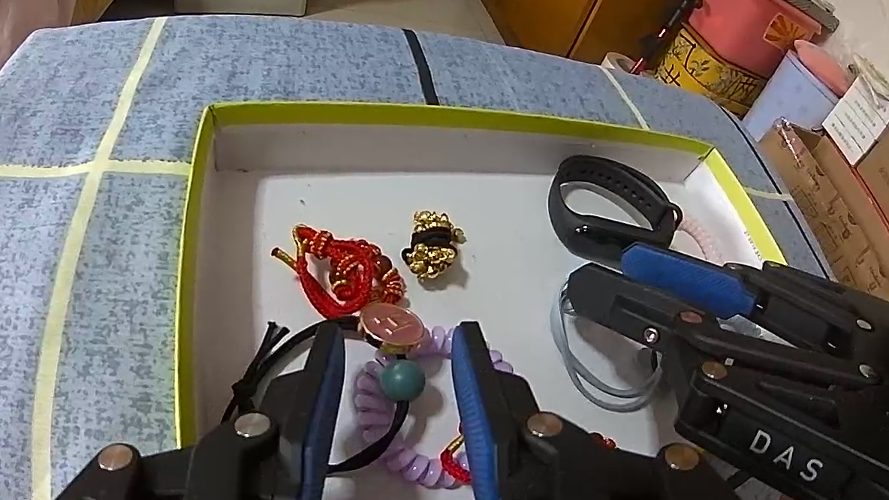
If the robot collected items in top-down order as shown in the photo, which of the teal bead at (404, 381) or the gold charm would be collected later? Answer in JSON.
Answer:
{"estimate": "the teal bead"}
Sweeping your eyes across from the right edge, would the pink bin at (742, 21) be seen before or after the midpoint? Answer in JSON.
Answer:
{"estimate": "before"}
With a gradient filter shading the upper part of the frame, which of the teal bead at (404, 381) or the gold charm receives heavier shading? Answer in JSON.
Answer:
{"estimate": "the gold charm"}
